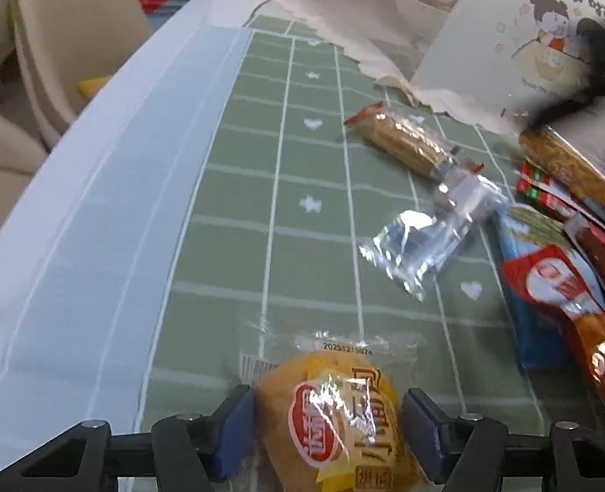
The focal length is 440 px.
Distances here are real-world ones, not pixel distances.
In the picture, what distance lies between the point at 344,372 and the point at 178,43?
0.41 m

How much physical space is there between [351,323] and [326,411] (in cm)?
9.3

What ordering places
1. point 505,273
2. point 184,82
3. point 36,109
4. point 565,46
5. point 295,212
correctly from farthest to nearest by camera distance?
point 36,109, point 565,46, point 184,82, point 295,212, point 505,273

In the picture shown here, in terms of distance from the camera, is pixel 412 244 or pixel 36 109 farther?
pixel 36 109

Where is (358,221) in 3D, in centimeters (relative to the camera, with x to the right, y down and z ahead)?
(3.4, -1.5, 26.7)

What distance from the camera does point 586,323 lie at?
0.20 m

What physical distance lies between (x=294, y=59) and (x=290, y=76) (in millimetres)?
48

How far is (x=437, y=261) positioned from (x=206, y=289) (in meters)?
0.14

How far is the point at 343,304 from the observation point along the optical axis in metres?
0.22

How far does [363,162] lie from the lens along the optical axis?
1.033 feet

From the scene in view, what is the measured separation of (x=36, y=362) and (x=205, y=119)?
21.6 cm

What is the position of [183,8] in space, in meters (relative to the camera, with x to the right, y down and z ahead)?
(-0.163, -0.324, 0.513)

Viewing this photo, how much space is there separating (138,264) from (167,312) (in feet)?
0.11

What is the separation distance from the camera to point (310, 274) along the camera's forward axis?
0.23m

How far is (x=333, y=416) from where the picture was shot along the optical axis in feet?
0.40

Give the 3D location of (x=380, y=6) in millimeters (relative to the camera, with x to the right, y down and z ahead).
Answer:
(116, -382, 607)

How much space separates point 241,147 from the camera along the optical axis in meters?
0.30

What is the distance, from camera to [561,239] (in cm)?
27.9

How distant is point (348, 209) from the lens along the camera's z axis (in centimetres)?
27.3

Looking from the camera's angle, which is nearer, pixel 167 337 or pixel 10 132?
pixel 167 337

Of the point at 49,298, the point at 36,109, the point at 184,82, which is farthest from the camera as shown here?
the point at 36,109

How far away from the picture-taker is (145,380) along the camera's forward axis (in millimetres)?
171

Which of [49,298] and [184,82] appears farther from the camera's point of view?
[184,82]
